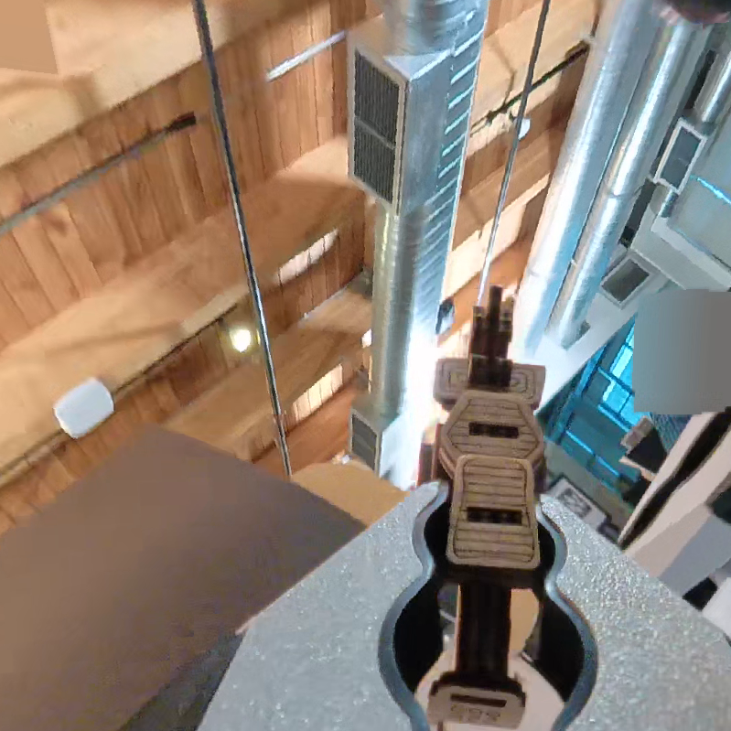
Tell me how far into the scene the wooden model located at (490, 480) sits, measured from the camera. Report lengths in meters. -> Maybe 0.12 m.
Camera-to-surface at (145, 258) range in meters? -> Maybe 4.12 m.
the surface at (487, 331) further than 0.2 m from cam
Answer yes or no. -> No.
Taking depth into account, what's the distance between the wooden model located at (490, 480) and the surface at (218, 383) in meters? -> Straight line: 5.11 m.
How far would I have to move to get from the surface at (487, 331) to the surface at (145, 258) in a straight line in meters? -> It comes to 4.11 m.
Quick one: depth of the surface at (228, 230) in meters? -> Around 4.28 m.
